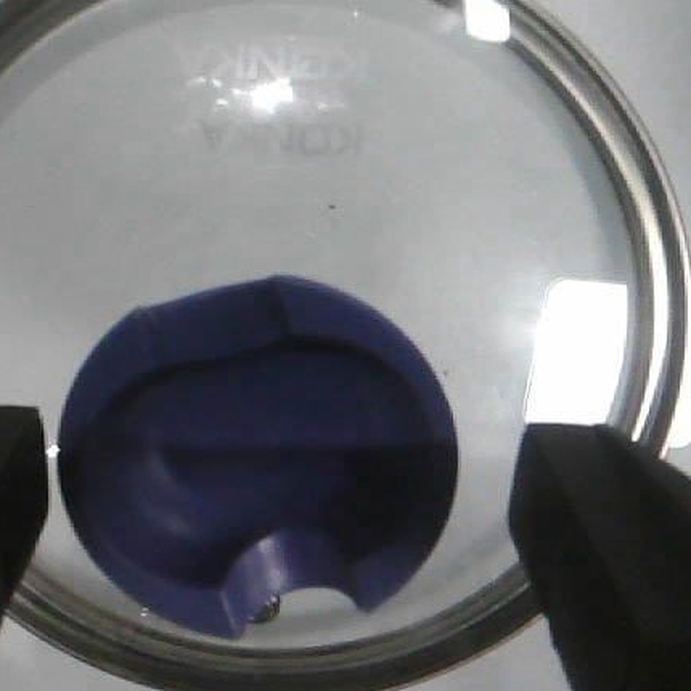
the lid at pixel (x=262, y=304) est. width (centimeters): 6
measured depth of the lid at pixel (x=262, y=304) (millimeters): 113
